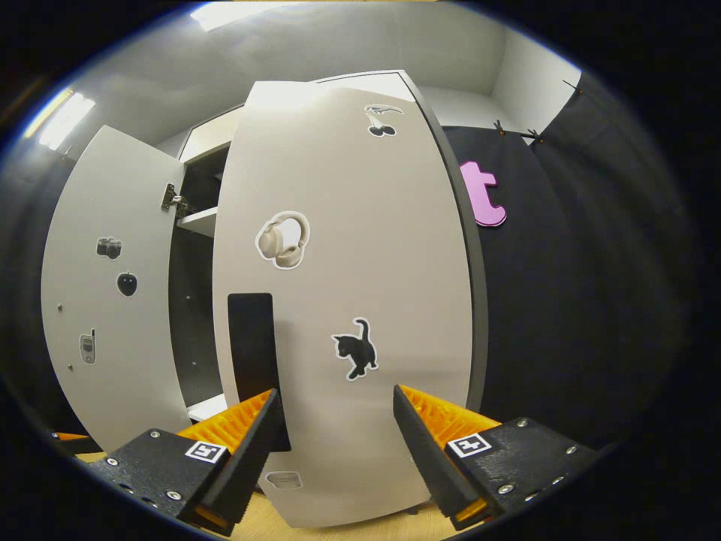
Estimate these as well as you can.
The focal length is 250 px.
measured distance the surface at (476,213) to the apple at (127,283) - 0.803 metres
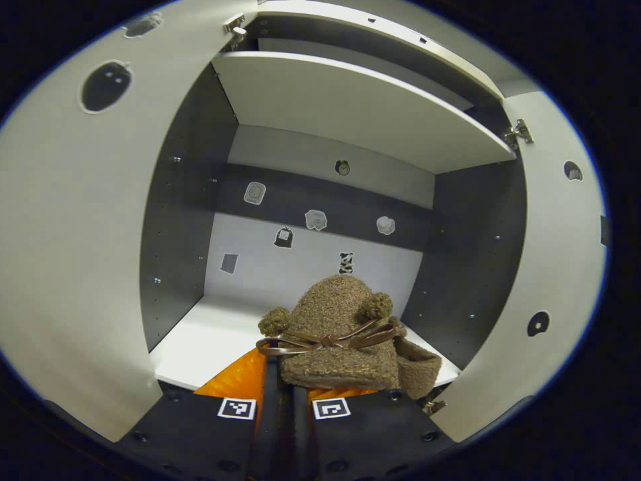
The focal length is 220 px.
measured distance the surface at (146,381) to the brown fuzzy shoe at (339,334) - 0.242 metres
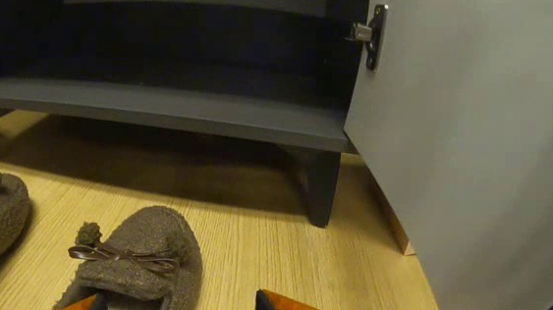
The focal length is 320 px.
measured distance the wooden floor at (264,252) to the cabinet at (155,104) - 0.200 metres
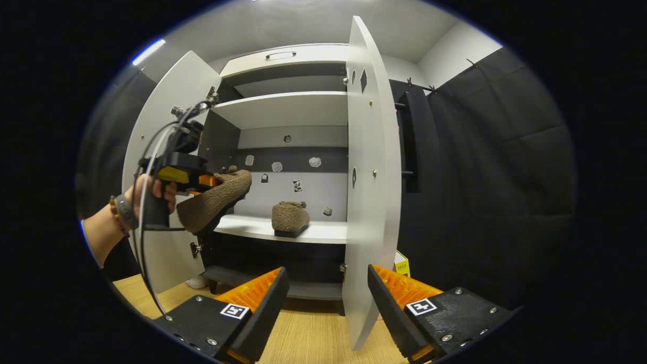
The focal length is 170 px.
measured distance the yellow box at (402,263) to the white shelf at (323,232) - 0.234 metres
